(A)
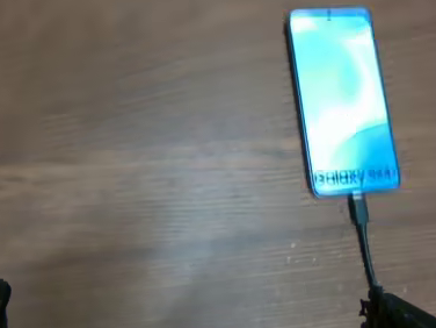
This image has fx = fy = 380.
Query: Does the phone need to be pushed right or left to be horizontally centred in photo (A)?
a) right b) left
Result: b)
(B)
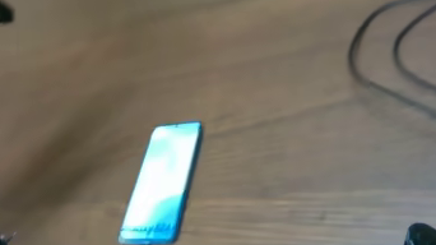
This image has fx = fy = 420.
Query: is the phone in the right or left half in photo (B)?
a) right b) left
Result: b)
